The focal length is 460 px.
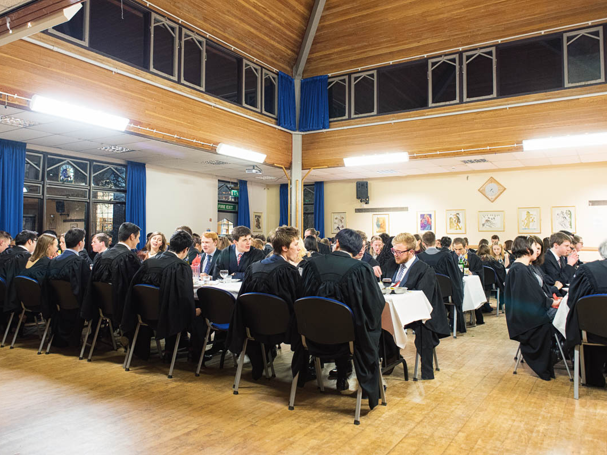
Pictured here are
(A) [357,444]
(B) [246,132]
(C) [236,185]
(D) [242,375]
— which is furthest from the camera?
(C) [236,185]

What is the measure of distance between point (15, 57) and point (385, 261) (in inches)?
228

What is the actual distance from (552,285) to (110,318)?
16.3ft

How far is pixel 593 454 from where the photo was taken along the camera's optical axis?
9.24 feet

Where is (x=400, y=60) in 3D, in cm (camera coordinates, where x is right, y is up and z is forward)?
(228, 391, 1088)

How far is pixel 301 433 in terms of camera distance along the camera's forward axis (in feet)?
10.3

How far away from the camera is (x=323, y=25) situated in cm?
1098

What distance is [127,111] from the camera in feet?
26.2

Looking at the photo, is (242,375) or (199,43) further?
(199,43)

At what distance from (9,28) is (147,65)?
5.16 meters

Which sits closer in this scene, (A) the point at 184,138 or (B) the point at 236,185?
(A) the point at 184,138

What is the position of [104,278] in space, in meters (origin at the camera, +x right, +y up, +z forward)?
(-2.13, -0.55, 4.97)

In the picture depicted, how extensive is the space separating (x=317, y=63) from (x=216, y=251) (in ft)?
23.0

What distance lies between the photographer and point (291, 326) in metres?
3.65

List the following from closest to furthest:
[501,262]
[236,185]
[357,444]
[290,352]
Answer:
[357,444]
[290,352]
[501,262]
[236,185]

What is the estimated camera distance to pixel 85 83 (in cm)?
735

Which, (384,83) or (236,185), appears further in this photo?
(236,185)

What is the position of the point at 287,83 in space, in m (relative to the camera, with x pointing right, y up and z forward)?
(-0.42, 3.64, 11.73)

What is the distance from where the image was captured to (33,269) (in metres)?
5.42

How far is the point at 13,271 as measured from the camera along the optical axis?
5836mm

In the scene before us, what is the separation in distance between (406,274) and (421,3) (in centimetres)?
757

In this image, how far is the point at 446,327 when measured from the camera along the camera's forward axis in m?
4.54

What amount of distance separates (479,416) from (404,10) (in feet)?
29.7
